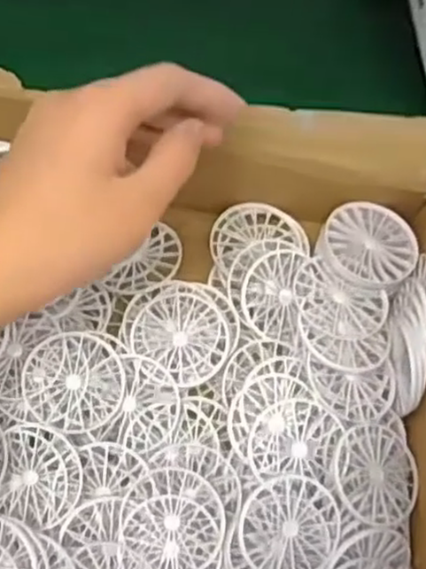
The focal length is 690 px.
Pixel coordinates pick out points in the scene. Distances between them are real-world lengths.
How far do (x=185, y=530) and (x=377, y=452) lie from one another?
10.7 centimetres

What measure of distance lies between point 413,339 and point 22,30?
451 millimetres

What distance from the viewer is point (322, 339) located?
1.216 feet

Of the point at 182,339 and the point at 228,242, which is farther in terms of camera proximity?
the point at 228,242

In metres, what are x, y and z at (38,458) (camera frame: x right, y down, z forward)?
(-0.085, 0.085, 0.321)

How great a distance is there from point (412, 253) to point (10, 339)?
0.727 ft

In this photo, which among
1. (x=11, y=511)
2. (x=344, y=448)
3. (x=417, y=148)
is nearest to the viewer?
(x=11, y=511)

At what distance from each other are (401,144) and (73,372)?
0.677 ft

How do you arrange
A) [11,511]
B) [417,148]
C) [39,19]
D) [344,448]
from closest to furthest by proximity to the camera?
[11,511]
[344,448]
[417,148]
[39,19]

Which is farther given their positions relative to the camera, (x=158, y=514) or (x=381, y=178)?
(x=381, y=178)

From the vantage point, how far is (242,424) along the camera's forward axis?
13.85 inches

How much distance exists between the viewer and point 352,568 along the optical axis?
0.336m

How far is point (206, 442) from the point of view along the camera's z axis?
0.355 metres

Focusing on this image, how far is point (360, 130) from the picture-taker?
38.0cm

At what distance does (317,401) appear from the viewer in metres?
0.361

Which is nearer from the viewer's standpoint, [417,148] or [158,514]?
[158,514]

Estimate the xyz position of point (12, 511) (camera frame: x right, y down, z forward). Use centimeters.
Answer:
(-9.6, 11.0, 31.4)

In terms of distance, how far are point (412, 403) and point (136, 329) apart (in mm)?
146

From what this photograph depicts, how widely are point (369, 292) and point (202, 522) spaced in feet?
0.502

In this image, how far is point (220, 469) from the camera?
0.350 m

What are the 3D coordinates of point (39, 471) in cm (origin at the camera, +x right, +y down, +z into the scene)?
(-8.4, 9.2, 31.9)

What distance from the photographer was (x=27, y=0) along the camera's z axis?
608 millimetres

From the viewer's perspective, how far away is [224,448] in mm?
353
